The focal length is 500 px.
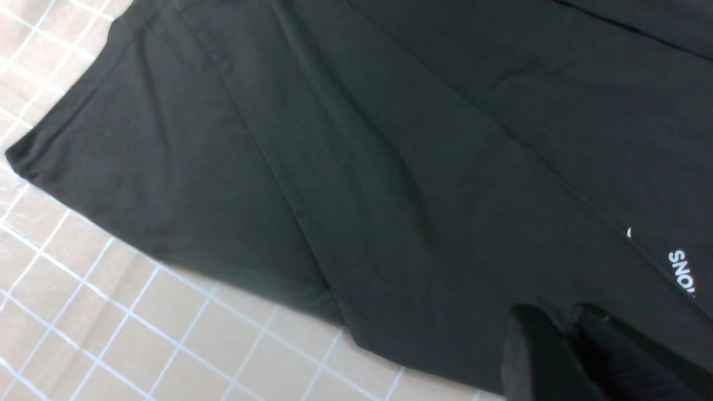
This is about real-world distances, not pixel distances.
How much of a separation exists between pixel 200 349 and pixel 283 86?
0.212 m

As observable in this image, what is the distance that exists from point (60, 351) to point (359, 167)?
0.857 ft

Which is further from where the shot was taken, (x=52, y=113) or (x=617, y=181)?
(x=52, y=113)

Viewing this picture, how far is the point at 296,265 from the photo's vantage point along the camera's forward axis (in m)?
0.365

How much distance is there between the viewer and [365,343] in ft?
1.111

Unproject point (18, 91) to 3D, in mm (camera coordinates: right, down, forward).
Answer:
(-314, -106, 456)

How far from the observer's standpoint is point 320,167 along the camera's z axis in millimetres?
384

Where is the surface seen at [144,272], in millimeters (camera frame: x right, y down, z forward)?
(-169, 48, 386)

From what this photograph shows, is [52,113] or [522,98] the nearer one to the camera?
[522,98]

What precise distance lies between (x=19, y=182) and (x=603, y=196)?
0.461 m

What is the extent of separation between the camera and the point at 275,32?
1.393 feet

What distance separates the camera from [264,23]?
42.9 cm

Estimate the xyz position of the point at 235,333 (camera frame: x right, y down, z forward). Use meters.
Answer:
(-0.093, 0.088, 0.361)

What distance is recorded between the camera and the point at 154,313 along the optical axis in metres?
0.375

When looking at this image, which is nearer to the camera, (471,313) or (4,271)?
(471,313)

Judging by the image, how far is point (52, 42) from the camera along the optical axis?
465 mm

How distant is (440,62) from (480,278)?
0.170 metres

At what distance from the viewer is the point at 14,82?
1.508ft

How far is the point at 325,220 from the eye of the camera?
1.214ft

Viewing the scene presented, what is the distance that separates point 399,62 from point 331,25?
0.067 metres

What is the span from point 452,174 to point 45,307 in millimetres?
326
